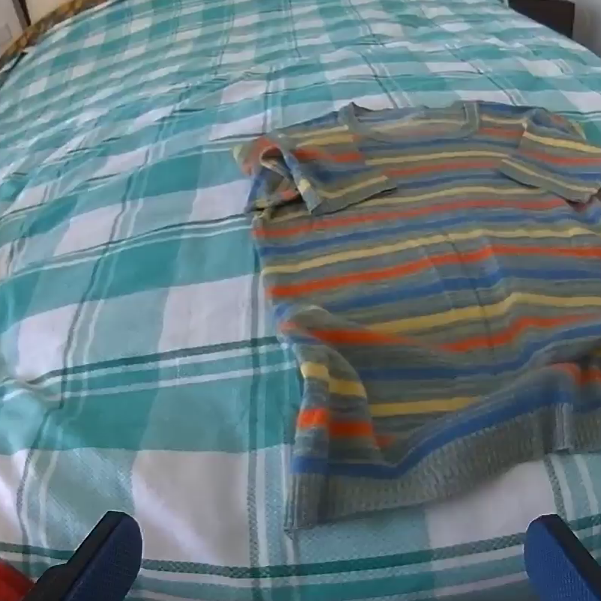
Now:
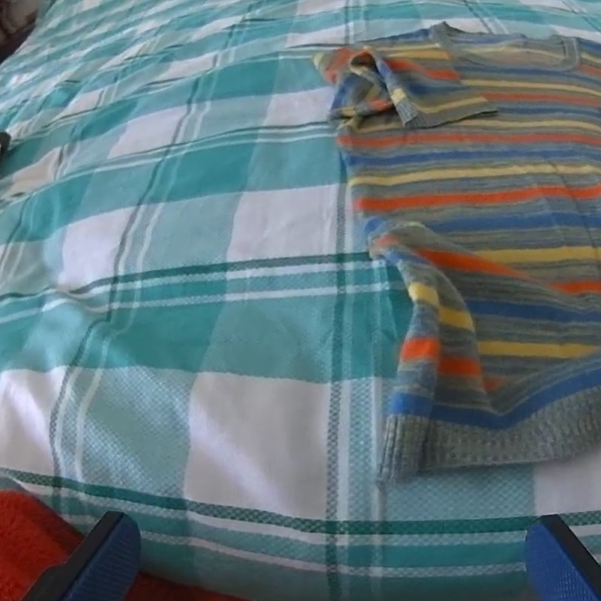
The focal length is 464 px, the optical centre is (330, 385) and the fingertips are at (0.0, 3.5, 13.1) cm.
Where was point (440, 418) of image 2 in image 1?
[337, 474]
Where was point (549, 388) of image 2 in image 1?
[432, 438]
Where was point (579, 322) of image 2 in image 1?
[466, 376]
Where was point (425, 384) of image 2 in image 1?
[317, 447]
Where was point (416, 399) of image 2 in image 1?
[310, 460]
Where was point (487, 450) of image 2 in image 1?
[380, 496]
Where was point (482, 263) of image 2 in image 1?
[374, 336]
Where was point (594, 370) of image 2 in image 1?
[473, 418]
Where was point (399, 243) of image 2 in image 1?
[297, 327]
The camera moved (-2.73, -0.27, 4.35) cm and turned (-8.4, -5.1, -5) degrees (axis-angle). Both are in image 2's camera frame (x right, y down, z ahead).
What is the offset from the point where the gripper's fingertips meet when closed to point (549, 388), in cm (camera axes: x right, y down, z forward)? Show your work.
Match in image 1: (432, 438)
Lens distortion: too large to triangulate
Estimated depth: about 20.9 cm
Right of the camera: about 10.7 cm
Down from the camera: about 0.2 cm
Offset = (right, down, depth) - fingertips = (10.7, 0.2, 20.9) - (0.0, 3.5, 13.1) = (10.7, -3.3, 7.8) cm
If I closed now, would that point be between the fingertips? no
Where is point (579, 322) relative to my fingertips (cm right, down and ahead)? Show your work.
Match in image 1: (466, 376)
Lens distortion: too large to triangulate
Estimated depth: about 23.9 cm
Right of the camera: about 14.4 cm
Down from the camera: about -3.6 cm
Offset = (right, down, depth) - fingertips = (14.4, -3.6, 23.9) - (0.0, 3.5, 13.1) = (14.4, -7.1, 10.8) cm
If I closed now, would that point be between the fingertips? no
